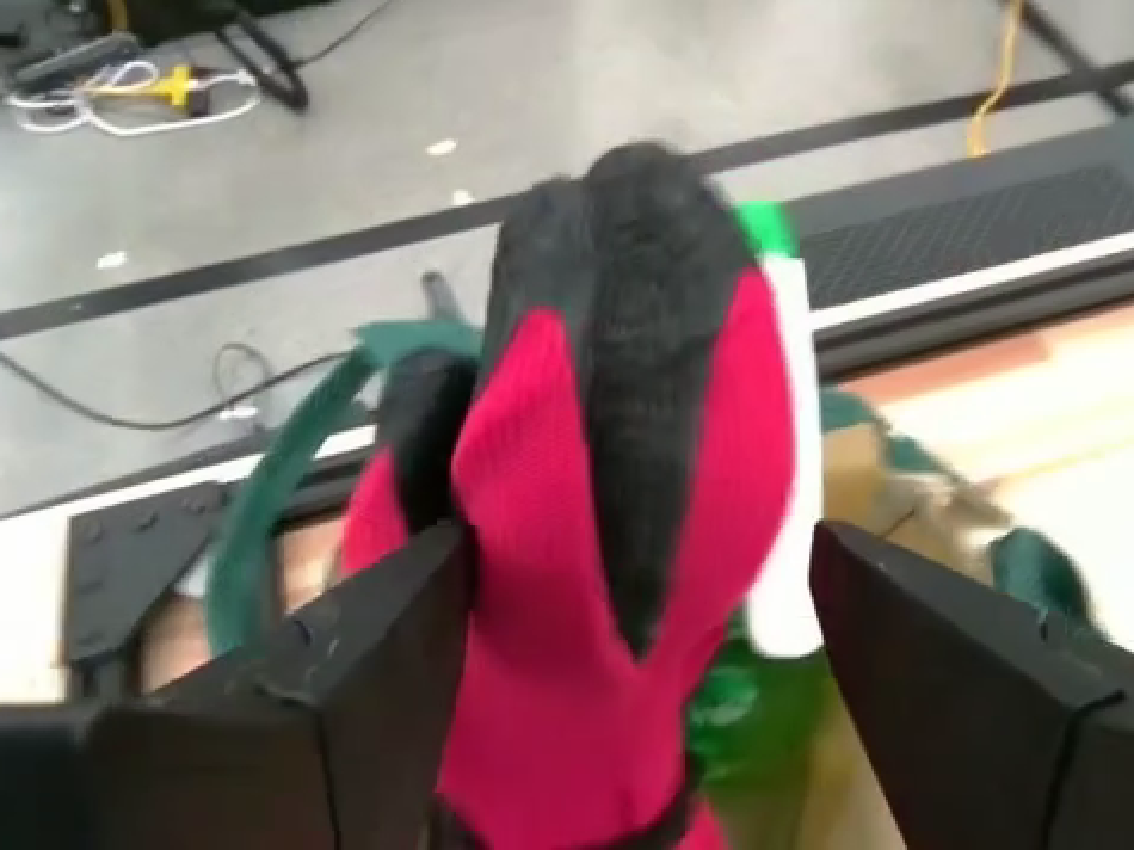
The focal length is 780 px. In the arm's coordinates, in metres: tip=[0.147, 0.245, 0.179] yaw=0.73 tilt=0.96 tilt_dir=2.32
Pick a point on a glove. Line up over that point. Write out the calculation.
Glove: at (607, 516)
Going straight down, the gripper lands at: (648, 561)
Offset right in the picture ≈ -0.006 m
Offset up in the picture ≈ 0.003 m
Picture right, in the arm's axes = (cos(yaw), sin(yaw)) = (cos(0.73), sin(0.73)) = (0.745, 0.667)
Picture up, in the arm's axes = (-sin(yaw), cos(yaw)) = (-0.667, 0.745)
Move = offset right × picture right + offset up × picture up = -0.006 × (0.745, 0.667) + 0.003 × (-0.667, 0.745) = (-0.006, -0.002) m
Goal = tip + move = (0.147, 0.245) + (-0.006, -0.002) = (0.141, 0.243) m
Length of the move = √((-0.006)² + (-0.002)²) = 0.006 m
Lined up already (within 0.02 m)? 0.006 < 0.02, so yes
